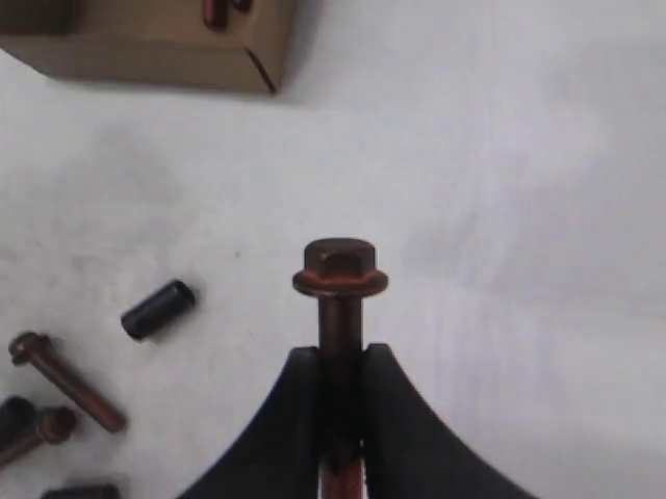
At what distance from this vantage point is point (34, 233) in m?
0.290

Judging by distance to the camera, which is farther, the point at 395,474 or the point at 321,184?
the point at 321,184

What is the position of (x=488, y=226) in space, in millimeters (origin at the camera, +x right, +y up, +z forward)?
(76, 1, 256)

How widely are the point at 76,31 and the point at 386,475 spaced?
33.1 cm

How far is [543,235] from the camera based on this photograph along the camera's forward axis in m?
0.251

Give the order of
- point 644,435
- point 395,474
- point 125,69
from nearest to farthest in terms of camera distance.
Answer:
point 395,474, point 644,435, point 125,69

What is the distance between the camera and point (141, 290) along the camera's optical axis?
0.276 meters

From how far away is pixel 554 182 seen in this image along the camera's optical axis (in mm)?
255

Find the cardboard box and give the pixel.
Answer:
(156, 46)

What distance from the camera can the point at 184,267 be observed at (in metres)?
0.274

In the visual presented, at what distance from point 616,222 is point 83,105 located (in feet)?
0.970

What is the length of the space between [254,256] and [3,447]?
0.161m

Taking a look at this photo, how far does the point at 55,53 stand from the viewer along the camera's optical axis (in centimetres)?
27.9

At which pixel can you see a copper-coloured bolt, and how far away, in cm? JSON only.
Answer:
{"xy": [339, 269], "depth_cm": 9.5}

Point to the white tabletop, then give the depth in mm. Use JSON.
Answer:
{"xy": [520, 156], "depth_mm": 259}

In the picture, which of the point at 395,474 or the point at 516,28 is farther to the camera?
the point at 516,28

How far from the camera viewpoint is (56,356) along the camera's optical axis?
10.89 inches

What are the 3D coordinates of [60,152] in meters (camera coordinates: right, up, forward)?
(-0.159, 0.043, 0.297)

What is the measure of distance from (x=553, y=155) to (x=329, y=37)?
0.444ft

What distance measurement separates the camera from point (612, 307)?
0.792 feet
